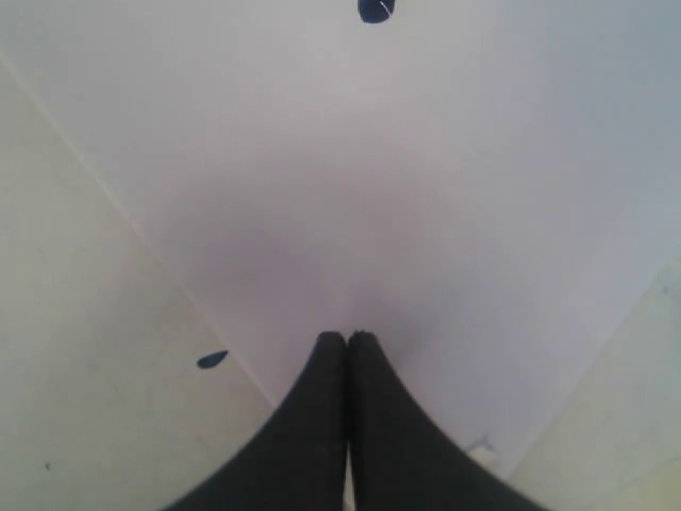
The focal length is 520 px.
(1) How far away from the viewer does the surface at x=87, y=194 sit in inches?
Solution: Around 4.9 in.
(2) How far away from the viewer does the surface at x=61, y=289 sit in inches?
Solution: Around 4.6 in.
(3) How far away from the viewer does the surface at x=146, y=363 sit in inches?
Solution: Around 4.7 in.
(4) How far away from the viewer does the surface at x=561, y=248 sit in inches?
Solution: Around 6.5 in.
